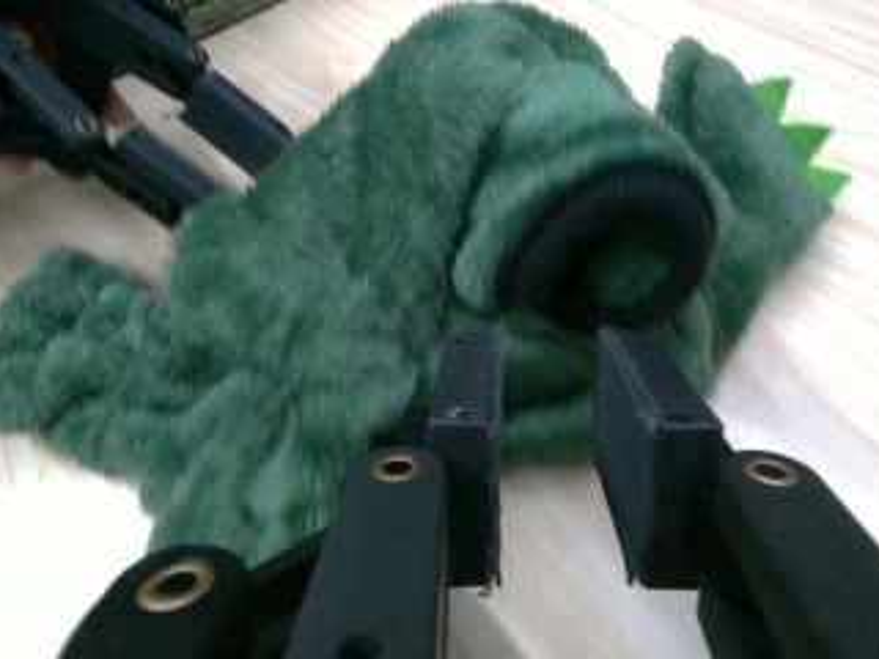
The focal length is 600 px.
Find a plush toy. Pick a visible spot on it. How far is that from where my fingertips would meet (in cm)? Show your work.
Where the fingertips would meet: pixel (535, 364), depth ≈ 11.2 cm
Plush toy: pixel (487, 196), depth ≈ 14.7 cm
Forward = object depth − fingertip depth = 14.7 − 11.2 = 3.5 cm
Right of the fingertips ≈ -0.9 cm
Down from the fingertips ≈ -3.9 cm
Straight-line distance = √(forward² + right² + down²) = √(3.5² + (-0.9)² + (-3.9)²) = 5.3 cm
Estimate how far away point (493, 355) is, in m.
0.09
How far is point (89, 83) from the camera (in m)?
0.22
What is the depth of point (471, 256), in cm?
14.7
